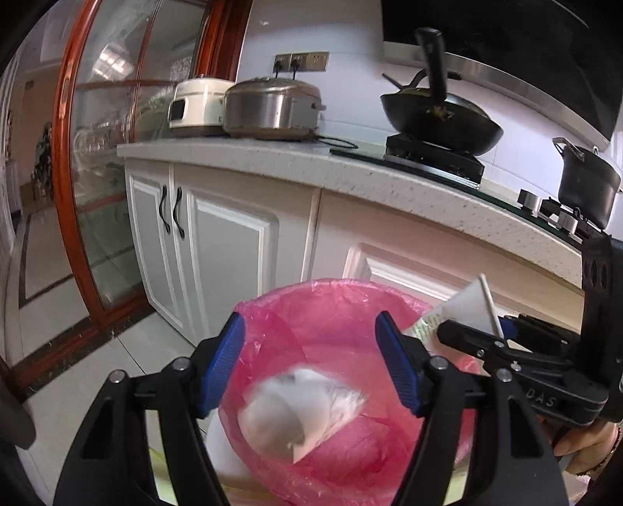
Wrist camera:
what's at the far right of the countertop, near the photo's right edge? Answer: a dark cooking pot
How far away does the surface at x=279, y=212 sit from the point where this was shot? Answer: 37.9 cm
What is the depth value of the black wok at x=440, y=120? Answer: 34.7 cm
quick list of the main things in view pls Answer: wok, pot, two countertop cookers, stove, cabinets, lined bin, white cup, gripper, glass-paned door
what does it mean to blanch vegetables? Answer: boil briefly, then chill in ice water
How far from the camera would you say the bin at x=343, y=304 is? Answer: 28.9 cm
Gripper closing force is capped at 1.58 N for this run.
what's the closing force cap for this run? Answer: The closing force is capped at 1.58 N.
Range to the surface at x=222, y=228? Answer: 46.3 cm
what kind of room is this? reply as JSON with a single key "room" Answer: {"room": "kitchen"}
